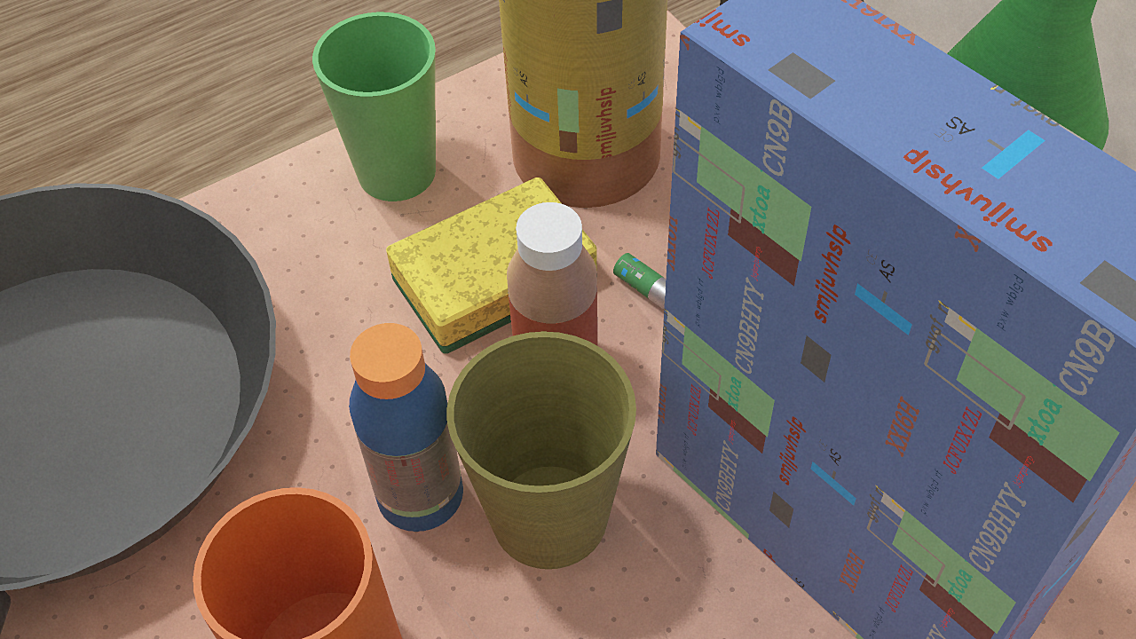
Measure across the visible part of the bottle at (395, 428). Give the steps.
Real size ≈ 3.9 cm
Edge pixels: (357, 436), (447, 418)
Size in the image = √((447 - 357)² + (436 - 418)²) = 92 px
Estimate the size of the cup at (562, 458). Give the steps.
Real size ≈ 10.6 cm
Edge pixels: (508, 338), (599, 541)
Size in the image = √((599 - 508)² + (541 - 338)²) = 222 px
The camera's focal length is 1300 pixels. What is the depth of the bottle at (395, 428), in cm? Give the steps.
Distance = focal length · real size / size in the image = 1300 · 3.9 / 92 = 55.1 cm
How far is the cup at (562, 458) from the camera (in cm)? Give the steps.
Distance = focal length · real size / size in the image = 1300 · 10.6 / 222 = 62.1 cm
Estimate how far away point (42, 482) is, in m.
0.643
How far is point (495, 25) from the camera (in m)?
2.173
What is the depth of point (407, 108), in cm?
68.8
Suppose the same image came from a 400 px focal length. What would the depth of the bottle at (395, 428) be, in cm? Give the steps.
Distance = focal length · real size / size in the image = 400 · 3.9 / 92 = 17.0 cm
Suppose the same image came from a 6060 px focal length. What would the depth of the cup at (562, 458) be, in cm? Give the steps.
Distance = focal length · real size / size in the image = 6060 · 10.6 / 222 = 289.4 cm
